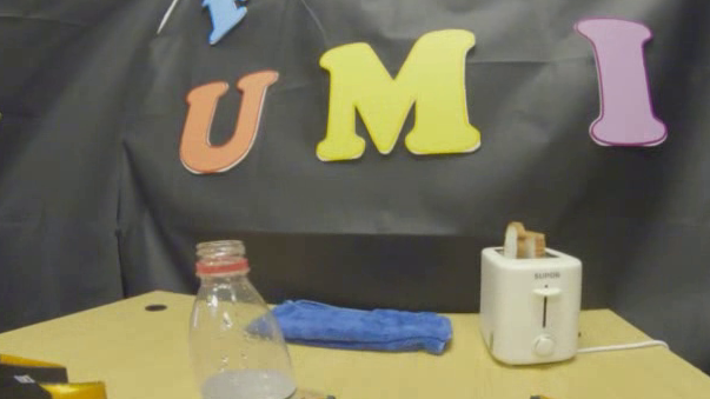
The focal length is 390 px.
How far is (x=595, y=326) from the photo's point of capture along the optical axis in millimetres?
505

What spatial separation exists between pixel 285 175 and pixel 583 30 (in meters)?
0.697

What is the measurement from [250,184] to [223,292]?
0.657m

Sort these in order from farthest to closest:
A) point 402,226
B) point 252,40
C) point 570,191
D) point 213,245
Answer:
point 252,40 → point 402,226 → point 570,191 → point 213,245

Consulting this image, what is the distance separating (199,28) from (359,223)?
89.9 centimetres

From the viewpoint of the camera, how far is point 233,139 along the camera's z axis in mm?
872

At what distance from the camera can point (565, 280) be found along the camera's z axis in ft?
1.315

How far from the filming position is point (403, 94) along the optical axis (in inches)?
28.02

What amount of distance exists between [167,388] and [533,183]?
66.6 cm

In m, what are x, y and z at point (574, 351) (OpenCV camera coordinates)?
(0.286, 0.231, 0.404)

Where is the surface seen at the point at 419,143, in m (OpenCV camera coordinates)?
(0.117, -0.121, 0.690)

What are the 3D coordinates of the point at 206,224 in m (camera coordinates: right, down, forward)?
(-0.367, 0.059, 0.876)

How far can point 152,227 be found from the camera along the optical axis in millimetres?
981

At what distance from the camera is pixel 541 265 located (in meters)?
0.414

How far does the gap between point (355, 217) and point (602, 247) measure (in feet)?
1.533

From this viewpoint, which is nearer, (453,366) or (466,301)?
(453,366)

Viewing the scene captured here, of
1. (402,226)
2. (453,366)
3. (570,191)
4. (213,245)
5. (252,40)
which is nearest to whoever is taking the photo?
(213,245)

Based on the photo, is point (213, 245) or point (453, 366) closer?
point (213, 245)

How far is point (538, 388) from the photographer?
0.351 m

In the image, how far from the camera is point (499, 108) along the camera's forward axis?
2.079ft

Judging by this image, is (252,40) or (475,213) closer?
(475,213)

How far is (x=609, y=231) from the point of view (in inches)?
21.66

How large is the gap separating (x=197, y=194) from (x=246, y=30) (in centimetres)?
51.4
